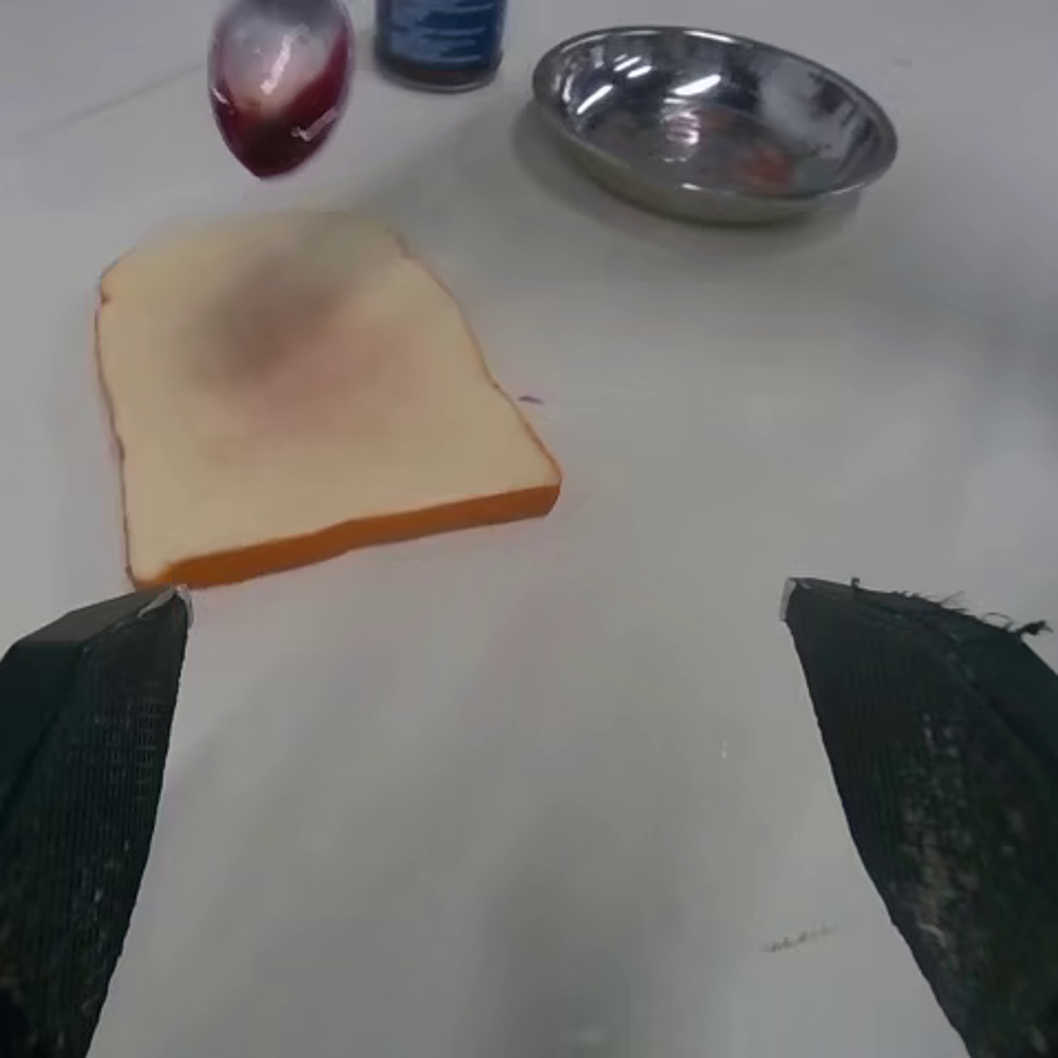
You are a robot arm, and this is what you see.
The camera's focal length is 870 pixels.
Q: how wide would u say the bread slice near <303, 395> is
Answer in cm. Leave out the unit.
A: 10.1
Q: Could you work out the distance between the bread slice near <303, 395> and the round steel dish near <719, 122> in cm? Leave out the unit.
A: 24.9
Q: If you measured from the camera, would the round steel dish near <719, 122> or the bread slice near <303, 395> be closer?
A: bread slice
